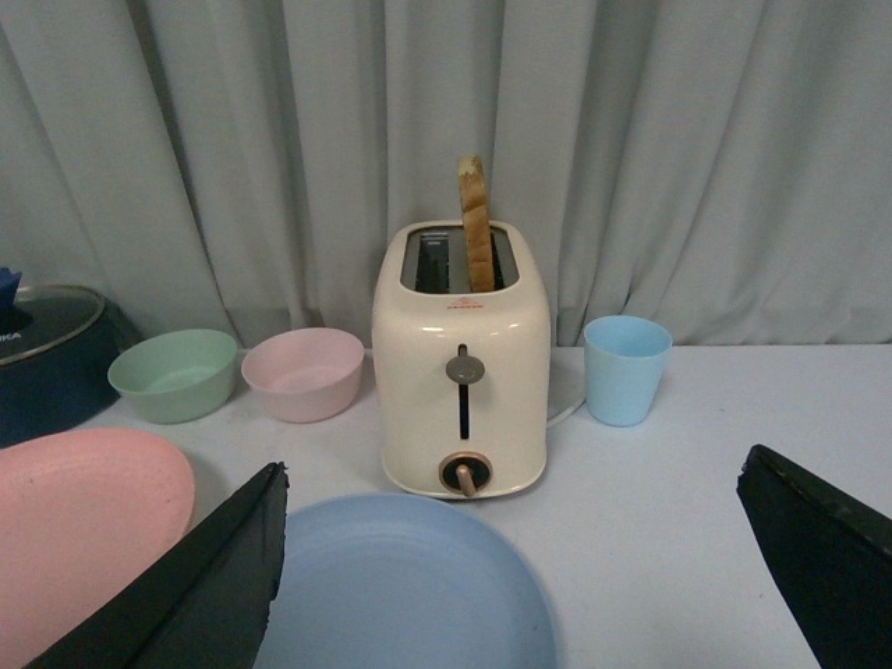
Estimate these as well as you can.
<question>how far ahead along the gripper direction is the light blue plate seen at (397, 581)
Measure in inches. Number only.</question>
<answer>6.6</answer>
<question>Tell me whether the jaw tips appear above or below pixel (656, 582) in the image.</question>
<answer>above</answer>
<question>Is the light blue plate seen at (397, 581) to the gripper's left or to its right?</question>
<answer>left</answer>
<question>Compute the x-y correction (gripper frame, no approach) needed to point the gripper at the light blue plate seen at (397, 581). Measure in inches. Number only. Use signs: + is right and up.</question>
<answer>-1.6, -10.2</answer>
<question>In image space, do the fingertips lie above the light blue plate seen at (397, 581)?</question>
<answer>yes</answer>
